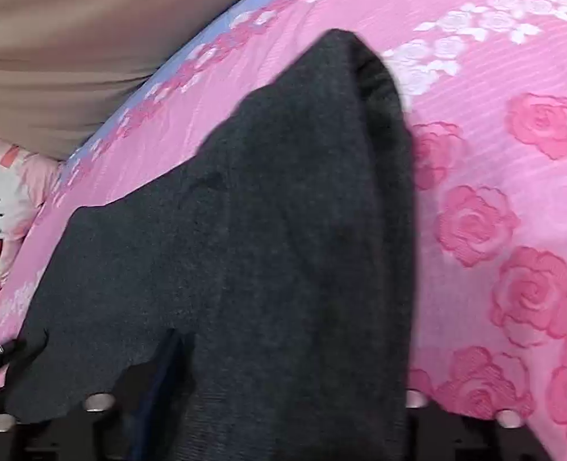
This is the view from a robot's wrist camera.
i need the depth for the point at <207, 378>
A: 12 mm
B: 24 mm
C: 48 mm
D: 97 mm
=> D
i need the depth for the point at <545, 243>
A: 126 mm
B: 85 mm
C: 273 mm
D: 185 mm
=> B
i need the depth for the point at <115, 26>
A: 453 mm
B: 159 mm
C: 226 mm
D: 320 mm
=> A
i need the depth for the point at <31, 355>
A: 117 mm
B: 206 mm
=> B
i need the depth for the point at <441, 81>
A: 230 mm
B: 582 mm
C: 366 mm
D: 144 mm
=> D
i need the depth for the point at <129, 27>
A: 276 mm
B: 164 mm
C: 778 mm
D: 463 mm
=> D
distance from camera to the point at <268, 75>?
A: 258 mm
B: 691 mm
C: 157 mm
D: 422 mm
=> A
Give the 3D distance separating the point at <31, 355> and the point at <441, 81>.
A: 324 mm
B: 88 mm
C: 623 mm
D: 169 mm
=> A
